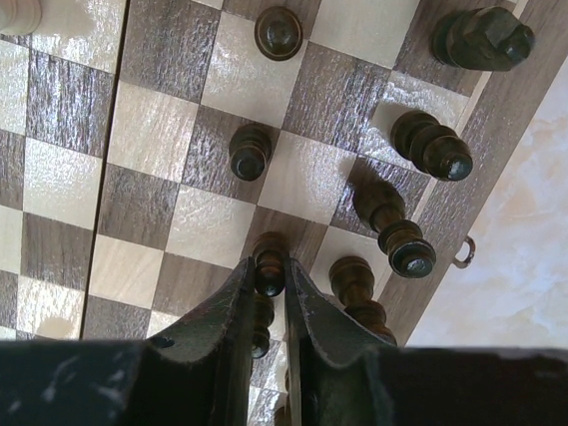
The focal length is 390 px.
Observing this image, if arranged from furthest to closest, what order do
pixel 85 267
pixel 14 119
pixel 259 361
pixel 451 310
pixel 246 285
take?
pixel 451 310, pixel 259 361, pixel 85 267, pixel 14 119, pixel 246 285

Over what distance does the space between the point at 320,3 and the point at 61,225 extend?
0.127 meters

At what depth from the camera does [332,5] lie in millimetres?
125

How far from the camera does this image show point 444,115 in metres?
0.139

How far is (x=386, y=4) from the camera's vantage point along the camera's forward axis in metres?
0.125

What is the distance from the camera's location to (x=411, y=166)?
14.7 centimetres

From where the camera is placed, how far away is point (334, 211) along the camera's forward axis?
0.153 metres

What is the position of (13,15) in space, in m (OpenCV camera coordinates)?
(-0.078, -0.057, 0.112)

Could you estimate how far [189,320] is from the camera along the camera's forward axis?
8.7 cm

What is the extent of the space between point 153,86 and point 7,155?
6.2 centimetres

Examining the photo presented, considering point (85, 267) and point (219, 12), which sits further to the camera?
point (85, 267)

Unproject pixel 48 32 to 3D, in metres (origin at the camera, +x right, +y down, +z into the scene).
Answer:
(-0.077, -0.059, 0.126)

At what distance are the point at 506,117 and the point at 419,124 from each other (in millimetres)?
38

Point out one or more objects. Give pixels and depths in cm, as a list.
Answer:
- checkered wooden chessboard (56, 178): 14.6 cm

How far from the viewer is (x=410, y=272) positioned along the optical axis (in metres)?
0.111

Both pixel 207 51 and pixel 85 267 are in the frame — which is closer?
pixel 207 51

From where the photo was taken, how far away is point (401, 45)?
0.130 m

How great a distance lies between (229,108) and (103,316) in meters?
0.108
